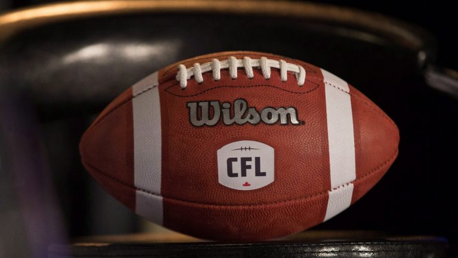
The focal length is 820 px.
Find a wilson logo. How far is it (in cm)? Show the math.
Location: (238, 114)
Opposite edges: (188, 110), (303, 122)
Size in the image = √((303 - 188)² + (122 - 110)²) = 116 px
Real size ≈ 9.8 cm
Distance from the camera = focal length × real size / size in the image = 820 × 9.8 / 116 = 69.3 cm
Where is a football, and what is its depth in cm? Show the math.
Location: (239, 147)
Opposite edges: (81, 149), (396, 142)
Size in the image = √((396 - 81)² + (149 - 142)²) = 315 px
Real size ≈ 27.2 cm
Distance from the camera = focal length × real size / size in the image = 820 × 27.2 / 315 = 70.8 cm
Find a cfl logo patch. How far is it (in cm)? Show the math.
Location: (245, 165)
Opposite edges: (217, 166), (274, 164)
Size in the image = √((274 - 217)² + (166 - 164)²) = 57 px
Real size ≈ 4.7 cm
Distance from the camera = focal length × real size / size in the image = 820 × 4.7 / 57 = 67.6 cm
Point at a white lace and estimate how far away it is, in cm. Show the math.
Location: (236, 65)
Opposite edges: (176, 73), (303, 67)
Size in the image = √((303 - 176)² + (73 - 67)²) = 127 px
Real size ≈ 11.1 cm
Distance from the camera = focal length × real size / size in the image = 820 × 11.1 / 127 = 71.7 cm
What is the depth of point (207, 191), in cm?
69.5
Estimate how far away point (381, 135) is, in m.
0.733
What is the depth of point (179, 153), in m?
0.696
